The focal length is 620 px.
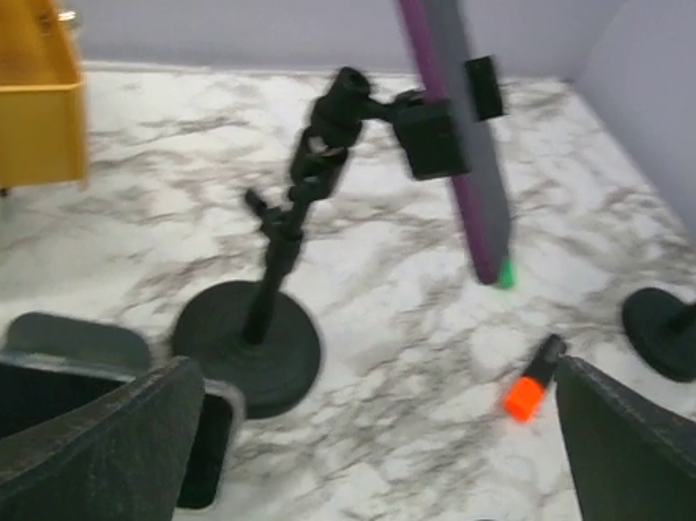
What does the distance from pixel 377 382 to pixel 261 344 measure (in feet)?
0.32

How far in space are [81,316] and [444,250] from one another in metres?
0.33

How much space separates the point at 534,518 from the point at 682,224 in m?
0.53

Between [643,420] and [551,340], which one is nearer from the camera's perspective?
[643,420]

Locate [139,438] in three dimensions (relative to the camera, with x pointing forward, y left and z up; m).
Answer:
(0.116, 0.038, -0.033)

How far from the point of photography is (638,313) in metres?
0.62

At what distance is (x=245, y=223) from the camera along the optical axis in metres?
0.55

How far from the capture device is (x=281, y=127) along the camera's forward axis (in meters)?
0.65

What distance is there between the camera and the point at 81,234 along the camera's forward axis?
49.3 cm

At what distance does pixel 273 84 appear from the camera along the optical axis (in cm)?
68.4

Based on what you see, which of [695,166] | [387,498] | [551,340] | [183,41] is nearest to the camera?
[387,498]

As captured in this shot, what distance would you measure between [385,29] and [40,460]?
27.99 inches

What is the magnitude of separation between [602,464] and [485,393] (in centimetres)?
41.7

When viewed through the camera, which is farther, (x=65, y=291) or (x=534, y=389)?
(x=534, y=389)

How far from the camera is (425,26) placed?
0.709 ft

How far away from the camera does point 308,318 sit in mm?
492

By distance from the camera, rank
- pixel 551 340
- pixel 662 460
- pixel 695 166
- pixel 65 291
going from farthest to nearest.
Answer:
pixel 695 166
pixel 551 340
pixel 65 291
pixel 662 460

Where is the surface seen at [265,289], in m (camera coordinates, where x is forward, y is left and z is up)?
(0.395, 0.051, -0.019)

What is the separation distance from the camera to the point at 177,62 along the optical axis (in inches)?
26.15

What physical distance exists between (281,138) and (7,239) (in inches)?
10.46

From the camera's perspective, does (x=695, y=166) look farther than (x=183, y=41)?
Yes

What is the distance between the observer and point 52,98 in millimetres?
339

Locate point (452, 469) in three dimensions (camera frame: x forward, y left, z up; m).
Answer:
(0.460, -0.080, -0.160)
